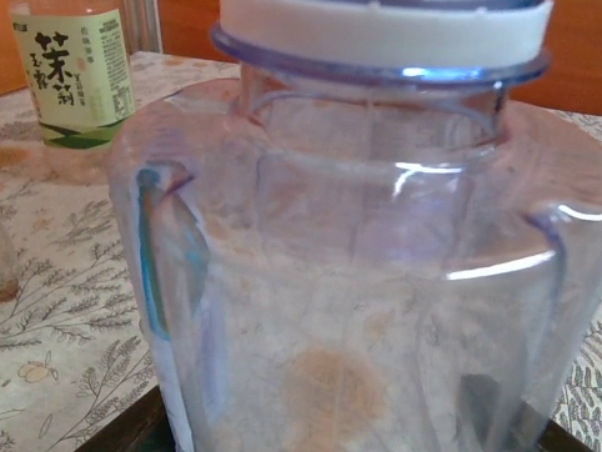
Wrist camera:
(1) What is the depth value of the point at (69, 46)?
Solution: It's 31.0 centimeters away.
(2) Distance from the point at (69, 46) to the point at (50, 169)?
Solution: About 11.3 centimeters, straight-line.
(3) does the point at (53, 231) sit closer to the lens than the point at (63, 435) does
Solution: no
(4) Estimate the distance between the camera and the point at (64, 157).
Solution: It's roughly 35.4 centimeters from the lens.
